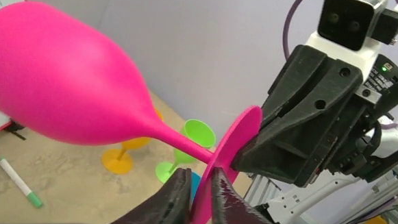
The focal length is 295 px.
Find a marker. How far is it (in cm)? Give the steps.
Position in the image: (18, 183)
Endpoints: (1, 159), (40, 207)
Span in the image = √((40 − 1)² + (207 − 159)²) = 62 px
True span ≈ 11.9 cm
Distance from the camera = focal length × true span / span in the image = 295 × 11.9 / 62 = 56.6 cm
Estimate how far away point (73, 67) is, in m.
0.155
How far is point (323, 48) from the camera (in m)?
0.243
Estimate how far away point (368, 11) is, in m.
0.216
